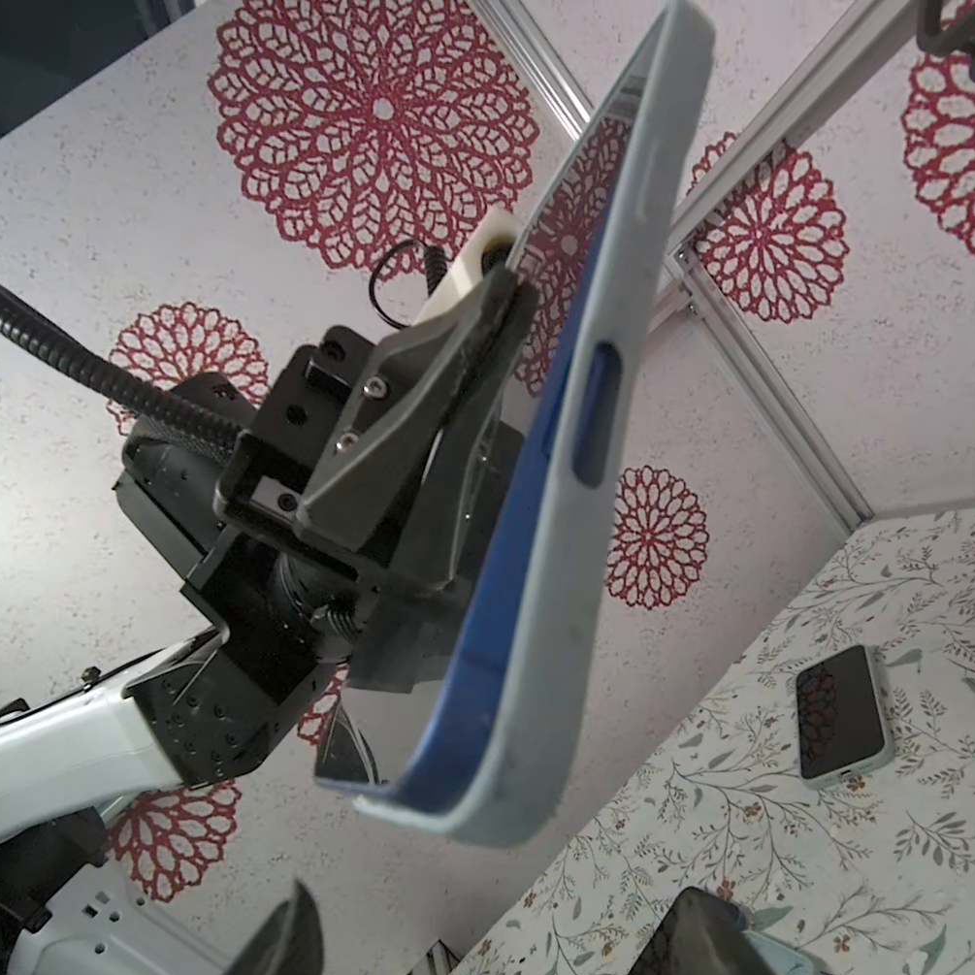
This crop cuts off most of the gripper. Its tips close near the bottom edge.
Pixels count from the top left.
Operator: Across and up/down, how far is the pale grey phone case @ (x=631, y=302) from where the TCP is pointing, in centimeters?
Robot: 2.0 cm right / 7.7 cm up.
Operator: If the end effector travels 5.2 cm straight along where it's pointed, does it stop short of the pale grey phone case @ (x=631, y=302)?
Robot: Nope.
